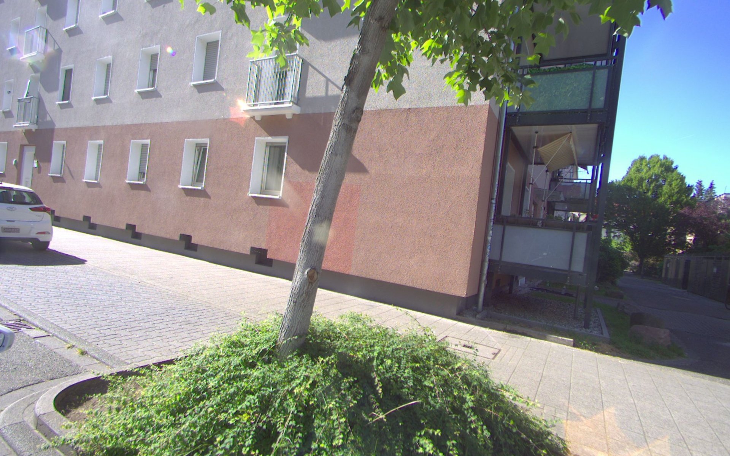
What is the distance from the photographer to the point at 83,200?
13499 millimetres

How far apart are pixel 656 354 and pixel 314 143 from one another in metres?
7.38

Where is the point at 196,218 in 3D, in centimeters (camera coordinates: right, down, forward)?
(-466, -52, 1029)

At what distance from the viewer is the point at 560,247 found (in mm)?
6853

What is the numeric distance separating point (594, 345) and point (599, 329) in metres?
1.21

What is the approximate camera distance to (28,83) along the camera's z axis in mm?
16379

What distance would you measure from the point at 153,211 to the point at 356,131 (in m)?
11.1

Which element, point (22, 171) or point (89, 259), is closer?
point (89, 259)

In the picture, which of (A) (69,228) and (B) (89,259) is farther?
(A) (69,228)

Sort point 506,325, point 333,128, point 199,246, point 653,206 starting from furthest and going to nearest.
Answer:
1. point 653,206
2. point 199,246
3. point 506,325
4. point 333,128

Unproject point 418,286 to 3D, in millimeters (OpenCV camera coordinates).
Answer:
(953, 869, 6977)

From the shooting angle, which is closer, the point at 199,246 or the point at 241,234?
the point at 241,234

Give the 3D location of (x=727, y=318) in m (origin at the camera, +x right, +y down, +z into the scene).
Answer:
(11.89, 2.54, 12.38)

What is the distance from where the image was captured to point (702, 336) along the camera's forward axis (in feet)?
27.7

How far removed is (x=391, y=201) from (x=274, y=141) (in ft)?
12.2

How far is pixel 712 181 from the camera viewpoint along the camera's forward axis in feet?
202

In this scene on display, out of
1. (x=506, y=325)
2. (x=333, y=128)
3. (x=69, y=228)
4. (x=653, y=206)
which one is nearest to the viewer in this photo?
(x=333, y=128)

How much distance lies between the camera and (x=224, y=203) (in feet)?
31.9

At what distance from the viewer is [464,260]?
657 cm

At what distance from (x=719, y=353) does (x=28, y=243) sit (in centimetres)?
1446

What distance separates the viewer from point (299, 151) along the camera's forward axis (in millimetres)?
8575

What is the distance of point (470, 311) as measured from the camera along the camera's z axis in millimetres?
7276

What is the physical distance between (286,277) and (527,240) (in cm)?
529
